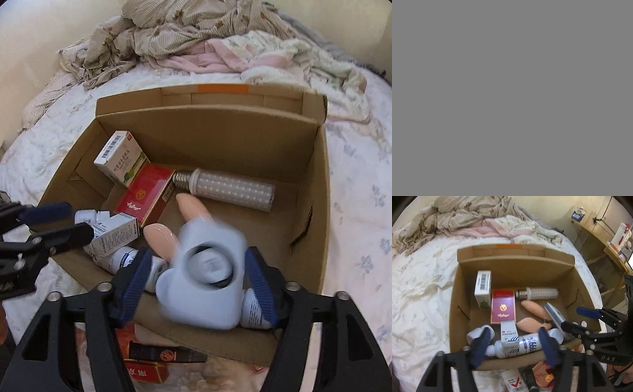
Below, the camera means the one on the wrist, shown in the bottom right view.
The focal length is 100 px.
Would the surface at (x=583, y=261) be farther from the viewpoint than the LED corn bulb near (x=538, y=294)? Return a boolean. True
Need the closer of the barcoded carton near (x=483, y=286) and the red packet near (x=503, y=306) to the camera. The barcoded carton.
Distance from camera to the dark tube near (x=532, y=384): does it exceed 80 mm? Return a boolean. True
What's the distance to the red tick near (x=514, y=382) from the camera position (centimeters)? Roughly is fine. 11 cm.
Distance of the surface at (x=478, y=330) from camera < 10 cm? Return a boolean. False
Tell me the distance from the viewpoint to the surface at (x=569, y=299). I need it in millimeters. 234 mm.
